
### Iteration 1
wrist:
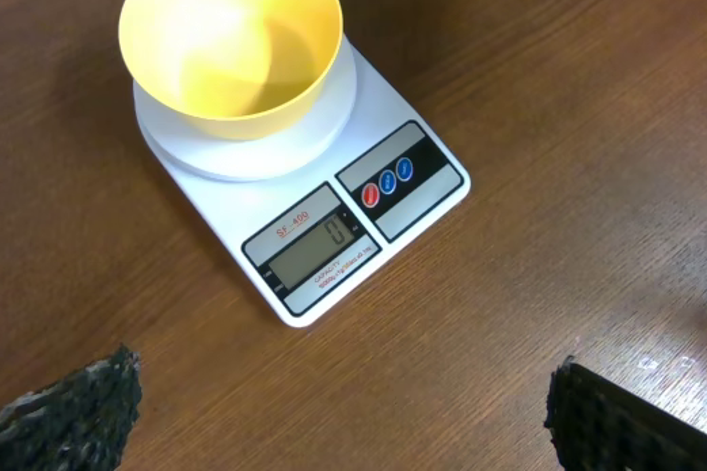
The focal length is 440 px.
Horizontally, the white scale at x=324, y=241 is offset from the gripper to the left.
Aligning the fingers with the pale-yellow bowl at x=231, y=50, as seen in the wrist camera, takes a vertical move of 5.0 centimeters up.
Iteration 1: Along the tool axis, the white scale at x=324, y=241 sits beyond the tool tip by 17.0 centimeters.

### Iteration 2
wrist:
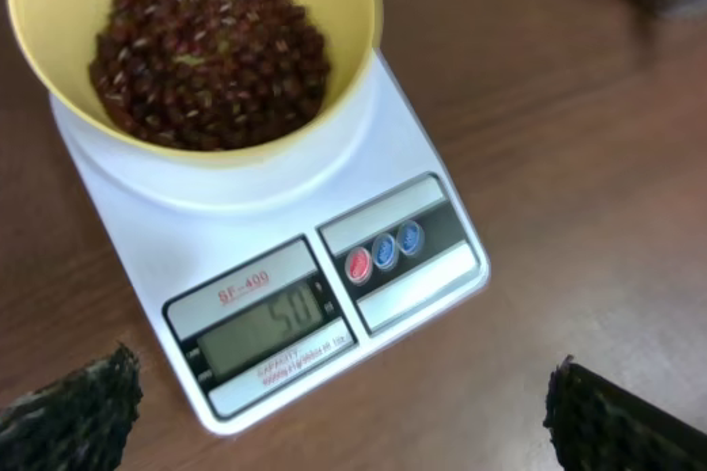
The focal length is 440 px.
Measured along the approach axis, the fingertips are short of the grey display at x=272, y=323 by 8.4 centimeters.
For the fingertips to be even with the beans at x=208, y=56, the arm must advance 12.6 centimeters.
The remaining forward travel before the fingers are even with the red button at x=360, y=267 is 10.6 centimeters.

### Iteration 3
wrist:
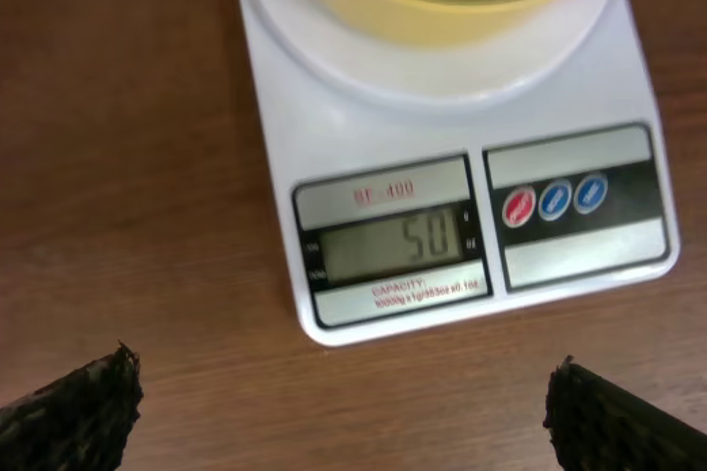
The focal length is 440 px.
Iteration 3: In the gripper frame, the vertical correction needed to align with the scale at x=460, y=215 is 0.3 centimeters up.
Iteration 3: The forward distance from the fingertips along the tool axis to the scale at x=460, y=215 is 8.2 centimeters.
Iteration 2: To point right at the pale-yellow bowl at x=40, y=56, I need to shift 9.9 centimeters left and 6.0 centimeters up.
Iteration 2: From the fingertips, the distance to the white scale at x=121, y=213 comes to 13.8 centimeters.
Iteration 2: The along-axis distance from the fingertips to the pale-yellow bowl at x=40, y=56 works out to 7.8 centimeters.
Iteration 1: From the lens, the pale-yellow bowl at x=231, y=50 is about 28.1 centimeters away.
